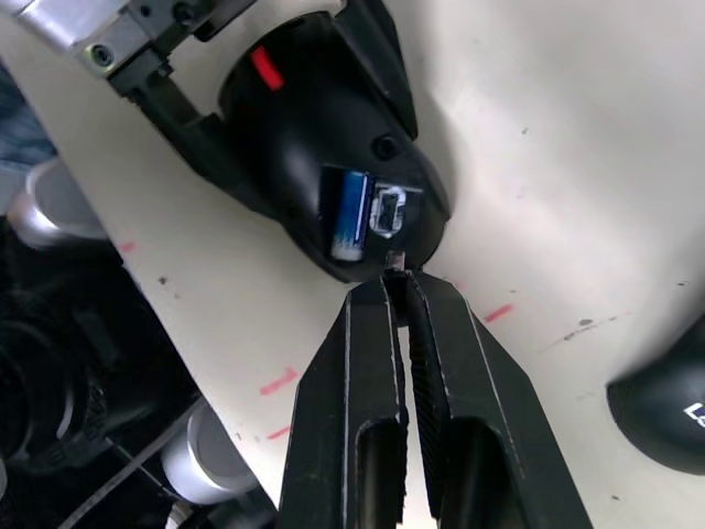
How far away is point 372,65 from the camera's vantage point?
14.8cm

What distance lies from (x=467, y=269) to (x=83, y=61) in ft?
0.495

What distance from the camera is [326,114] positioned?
5.92 inches

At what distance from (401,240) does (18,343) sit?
0.954 feet

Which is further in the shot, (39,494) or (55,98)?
(39,494)

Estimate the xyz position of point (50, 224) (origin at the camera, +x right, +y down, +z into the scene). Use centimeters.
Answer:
(-24.1, -2.9, 34.3)

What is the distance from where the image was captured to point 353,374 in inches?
2.58

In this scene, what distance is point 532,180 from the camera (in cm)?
16.4

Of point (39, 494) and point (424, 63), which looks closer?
point (424, 63)

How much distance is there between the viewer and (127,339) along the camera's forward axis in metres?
0.327

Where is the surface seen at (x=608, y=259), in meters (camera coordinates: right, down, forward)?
(0.095, -0.001, 0.160)

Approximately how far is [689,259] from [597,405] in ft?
0.208

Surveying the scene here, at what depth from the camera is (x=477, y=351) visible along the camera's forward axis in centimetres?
6.9

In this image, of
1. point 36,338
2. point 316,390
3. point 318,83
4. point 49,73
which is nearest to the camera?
point 316,390

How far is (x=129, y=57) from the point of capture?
0.137 m

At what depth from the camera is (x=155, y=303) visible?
0.696 ft

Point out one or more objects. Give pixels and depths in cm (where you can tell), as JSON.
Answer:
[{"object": "tiny receiver", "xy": [394, 260]}, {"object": "glossy black mouse cover", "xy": [665, 407], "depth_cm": 15.0}]

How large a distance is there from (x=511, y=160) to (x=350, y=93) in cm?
6.6
